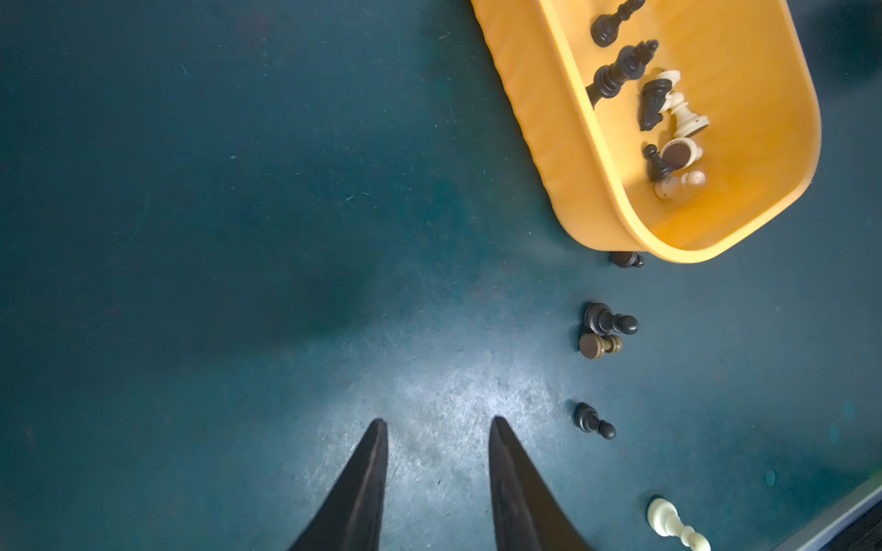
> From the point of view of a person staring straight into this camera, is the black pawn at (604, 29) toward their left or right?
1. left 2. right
1. left
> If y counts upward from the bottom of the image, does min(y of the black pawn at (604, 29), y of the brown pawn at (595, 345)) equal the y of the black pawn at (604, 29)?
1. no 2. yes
1. no
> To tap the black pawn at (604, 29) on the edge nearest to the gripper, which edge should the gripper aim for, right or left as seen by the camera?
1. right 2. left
2. left
